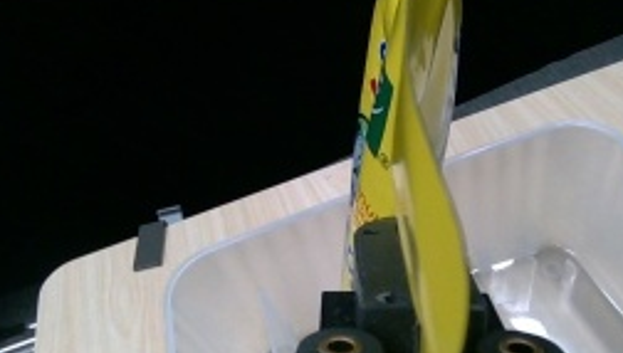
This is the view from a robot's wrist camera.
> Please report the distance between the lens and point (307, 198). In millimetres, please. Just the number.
410
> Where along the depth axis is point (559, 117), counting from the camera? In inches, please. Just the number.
16
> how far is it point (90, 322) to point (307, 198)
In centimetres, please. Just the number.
18
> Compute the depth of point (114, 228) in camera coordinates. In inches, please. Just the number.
39
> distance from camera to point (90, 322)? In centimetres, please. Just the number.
38
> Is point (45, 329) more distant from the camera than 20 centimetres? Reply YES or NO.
YES
